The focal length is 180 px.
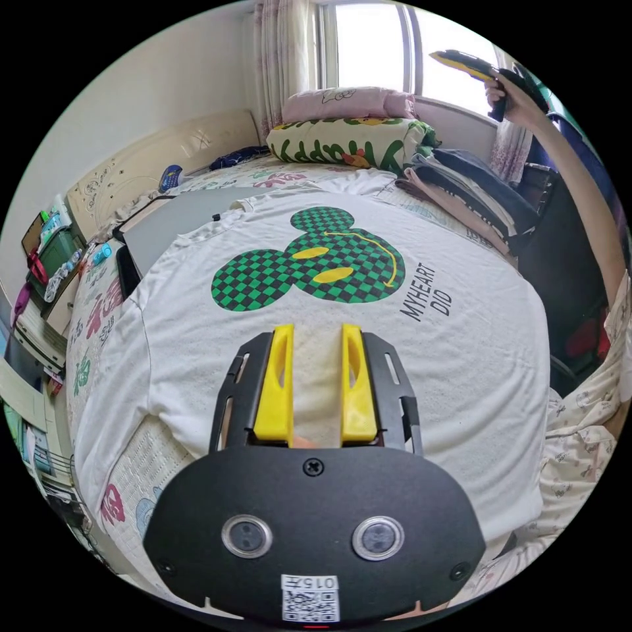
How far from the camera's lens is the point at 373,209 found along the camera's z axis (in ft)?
1.56

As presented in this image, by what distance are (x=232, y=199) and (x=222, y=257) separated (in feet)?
1.62

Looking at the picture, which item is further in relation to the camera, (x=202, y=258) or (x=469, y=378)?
(x=202, y=258)

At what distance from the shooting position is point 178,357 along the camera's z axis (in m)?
0.23

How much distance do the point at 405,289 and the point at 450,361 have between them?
0.456 ft

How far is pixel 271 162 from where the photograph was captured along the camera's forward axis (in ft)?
4.34

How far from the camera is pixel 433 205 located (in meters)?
0.58

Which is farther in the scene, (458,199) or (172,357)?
(458,199)

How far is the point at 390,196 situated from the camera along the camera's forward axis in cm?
60.6

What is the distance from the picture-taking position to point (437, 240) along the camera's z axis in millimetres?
387

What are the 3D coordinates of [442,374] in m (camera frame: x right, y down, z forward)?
(0.167, 0.072, 0.208)

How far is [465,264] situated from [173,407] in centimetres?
61.0

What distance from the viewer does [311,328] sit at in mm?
255

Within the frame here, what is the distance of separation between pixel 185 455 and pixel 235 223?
0.55 m

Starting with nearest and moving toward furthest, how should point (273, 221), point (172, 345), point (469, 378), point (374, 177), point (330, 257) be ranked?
1. point (469, 378)
2. point (172, 345)
3. point (330, 257)
4. point (273, 221)
5. point (374, 177)

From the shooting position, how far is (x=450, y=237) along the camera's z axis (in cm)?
40.3

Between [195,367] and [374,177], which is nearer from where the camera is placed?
[195,367]

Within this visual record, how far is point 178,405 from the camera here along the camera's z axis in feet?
0.62

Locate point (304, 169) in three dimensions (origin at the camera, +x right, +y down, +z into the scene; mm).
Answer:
(-89, -988, 962)

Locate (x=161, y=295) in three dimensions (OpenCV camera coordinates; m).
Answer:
(-0.333, -0.053, 0.305)

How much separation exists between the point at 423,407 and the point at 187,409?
0.979ft

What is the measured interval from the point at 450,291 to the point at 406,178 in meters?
0.73

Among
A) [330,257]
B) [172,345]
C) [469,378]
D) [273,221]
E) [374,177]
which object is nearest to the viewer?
[469,378]
